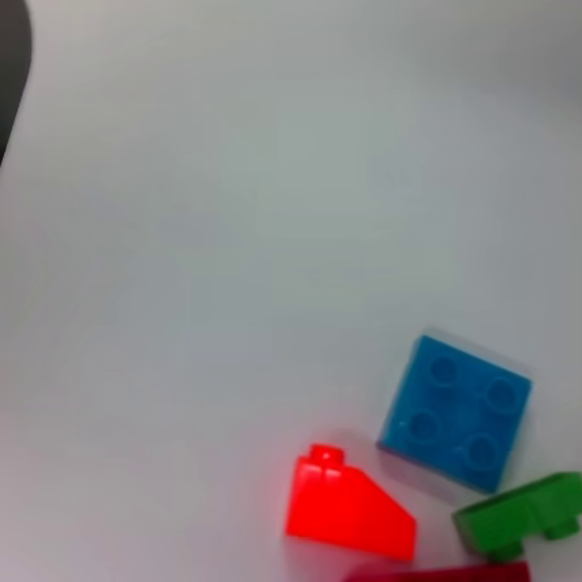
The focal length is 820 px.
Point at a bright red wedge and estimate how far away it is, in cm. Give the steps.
Location: (348, 515)
Edges: (292, 487), (410, 512)
Size in pixels = √((410 − 292)² + (512 − 487)²) = 121 px
True size ≈ 2.9 cm
Depth = focal length × true size / size in pixels = 820 × 2.9 / 121 = 19.7 cm
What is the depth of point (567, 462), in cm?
22.0
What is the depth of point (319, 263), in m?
0.232
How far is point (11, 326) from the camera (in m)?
0.223
